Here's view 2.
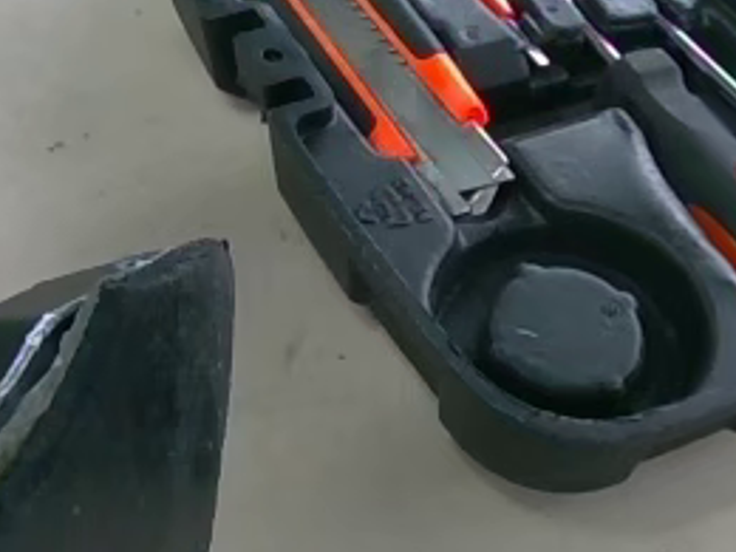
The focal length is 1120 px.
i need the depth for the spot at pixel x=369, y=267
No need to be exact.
~0.23 metres.
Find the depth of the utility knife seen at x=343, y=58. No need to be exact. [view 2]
~0.28 metres.
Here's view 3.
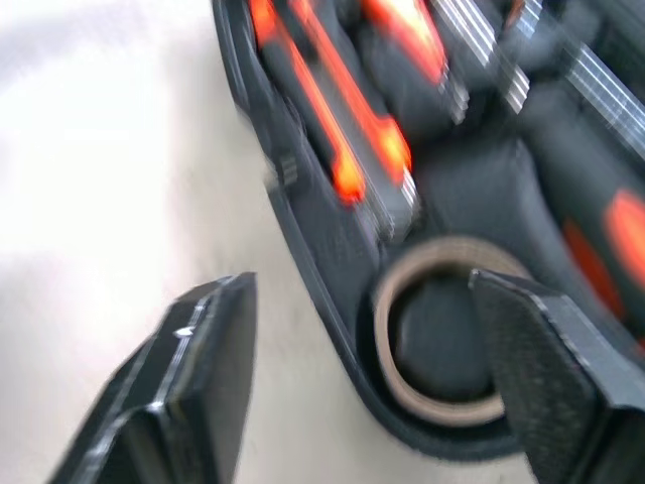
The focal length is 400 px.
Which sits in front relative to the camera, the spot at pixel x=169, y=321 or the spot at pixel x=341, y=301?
The spot at pixel x=169, y=321.
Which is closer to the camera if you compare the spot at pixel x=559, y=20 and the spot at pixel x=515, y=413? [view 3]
The spot at pixel x=515, y=413.
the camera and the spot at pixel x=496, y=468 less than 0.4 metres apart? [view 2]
Yes.
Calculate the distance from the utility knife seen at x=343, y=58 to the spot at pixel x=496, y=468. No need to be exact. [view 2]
~0.11 metres.
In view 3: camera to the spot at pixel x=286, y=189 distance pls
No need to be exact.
~0.16 metres.
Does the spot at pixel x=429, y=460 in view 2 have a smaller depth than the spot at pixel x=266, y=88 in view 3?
No.
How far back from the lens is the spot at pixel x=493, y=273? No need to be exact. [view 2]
~0.24 metres.
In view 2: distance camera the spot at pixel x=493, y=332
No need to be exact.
~0.23 metres.
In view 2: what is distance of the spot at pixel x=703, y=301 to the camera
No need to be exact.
~0.23 metres.
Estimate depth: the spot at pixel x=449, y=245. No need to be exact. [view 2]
~0.24 metres.
